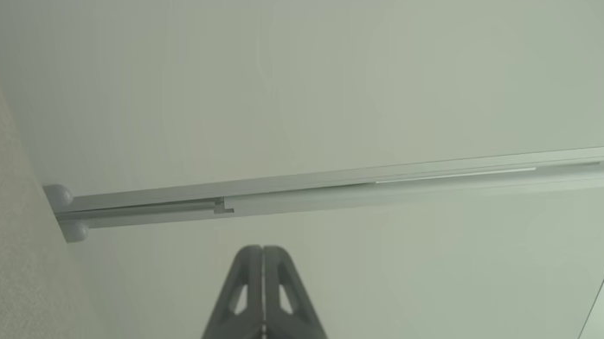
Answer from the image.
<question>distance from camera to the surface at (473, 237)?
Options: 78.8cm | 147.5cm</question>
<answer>78.8cm</answer>
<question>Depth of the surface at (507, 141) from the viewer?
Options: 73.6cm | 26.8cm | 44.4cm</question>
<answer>73.6cm</answer>
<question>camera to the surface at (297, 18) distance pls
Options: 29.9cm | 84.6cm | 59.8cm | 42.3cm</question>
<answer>59.8cm</answer>
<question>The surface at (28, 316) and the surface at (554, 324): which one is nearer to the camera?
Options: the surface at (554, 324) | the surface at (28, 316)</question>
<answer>the surface at (28, 316)</answer>
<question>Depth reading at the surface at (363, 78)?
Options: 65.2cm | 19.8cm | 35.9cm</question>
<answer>65.2cm</answer>
